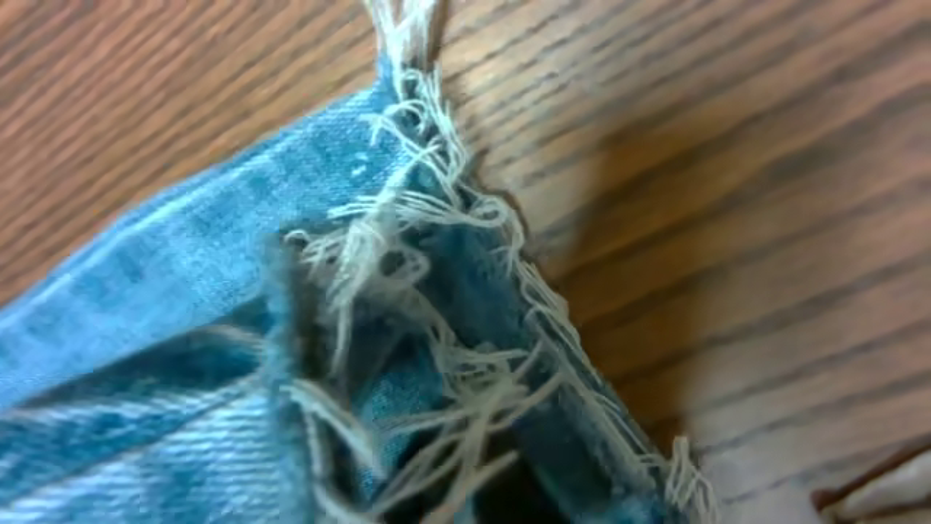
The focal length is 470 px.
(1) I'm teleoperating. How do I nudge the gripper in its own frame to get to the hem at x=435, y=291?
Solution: left by 0.5 centimeters, up by 2.8 centimeters and forward by 0.8 centimeters
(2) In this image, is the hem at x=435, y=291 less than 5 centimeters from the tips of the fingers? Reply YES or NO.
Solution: YES
